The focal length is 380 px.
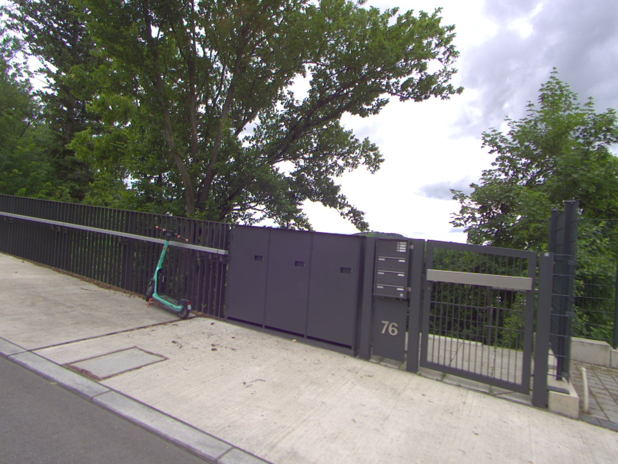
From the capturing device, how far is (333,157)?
9191 millimetres

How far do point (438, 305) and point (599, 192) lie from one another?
14.0 feet

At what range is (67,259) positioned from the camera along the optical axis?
25.8ft

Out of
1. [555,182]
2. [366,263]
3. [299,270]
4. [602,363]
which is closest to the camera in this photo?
[366,263]

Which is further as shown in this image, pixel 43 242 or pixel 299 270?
pixel 43 242

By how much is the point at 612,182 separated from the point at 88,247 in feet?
36.2

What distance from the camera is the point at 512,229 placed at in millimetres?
8386

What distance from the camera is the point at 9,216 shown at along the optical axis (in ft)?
28.4

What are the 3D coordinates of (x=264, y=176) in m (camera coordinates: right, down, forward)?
(-0.74, -0.89, 6.36)

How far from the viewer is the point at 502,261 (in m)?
8.96

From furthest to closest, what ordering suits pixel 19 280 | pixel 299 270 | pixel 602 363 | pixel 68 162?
pixel 68 162 > pixel 19 280 > pixel 602 363 > pixel 299 270

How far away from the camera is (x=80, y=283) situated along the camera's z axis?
7.06m

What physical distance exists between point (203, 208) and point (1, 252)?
18.4 feet

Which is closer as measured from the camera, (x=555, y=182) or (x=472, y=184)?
(x=555, y=182)

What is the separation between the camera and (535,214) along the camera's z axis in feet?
24.7

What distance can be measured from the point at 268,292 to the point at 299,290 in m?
0.51

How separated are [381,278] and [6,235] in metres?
9.12

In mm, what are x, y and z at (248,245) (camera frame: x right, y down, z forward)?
(-898, 198, 5630)

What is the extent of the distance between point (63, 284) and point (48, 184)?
14.4 m

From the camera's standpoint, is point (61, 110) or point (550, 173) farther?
point (61, 110)

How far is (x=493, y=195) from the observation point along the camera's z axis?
28.9ft

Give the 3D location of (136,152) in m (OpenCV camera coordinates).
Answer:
(-3.91, -1.73, 8.72)

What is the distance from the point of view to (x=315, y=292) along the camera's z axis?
509cm
